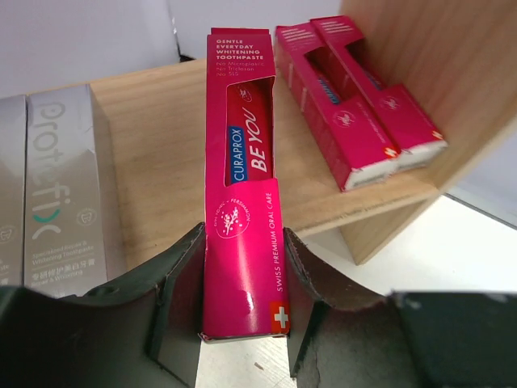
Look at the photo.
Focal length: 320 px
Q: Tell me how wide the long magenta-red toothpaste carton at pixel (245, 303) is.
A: 1.2 inches
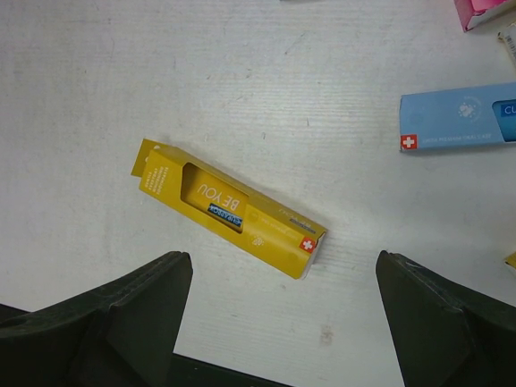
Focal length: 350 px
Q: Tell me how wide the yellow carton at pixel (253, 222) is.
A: 1.9 inches
